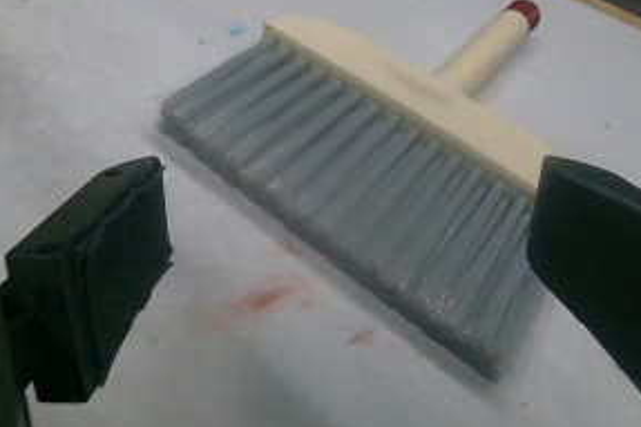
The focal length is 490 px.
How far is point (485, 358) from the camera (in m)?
0.147
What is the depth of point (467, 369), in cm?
15.0
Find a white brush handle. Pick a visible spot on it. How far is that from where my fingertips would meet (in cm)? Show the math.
Where the fingertips would meet: pixel (348, 198), depth ≈ 11.2 cm
White brush handle: pixel (499, 41), depth ≈ 26.8 cm
Ahead = object depth − fingertip depth = 26.8 − 11.2 = 15.6 cm
Right of the fingertips ≈ 9.6 cm
Down from the fingertips ≈ -7.7 cm
Distance = √(ahead² + right² + down²) = √(15.6² + 9.6² + (-7.7)²) = 19.9 cm
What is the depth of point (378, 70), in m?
0.211
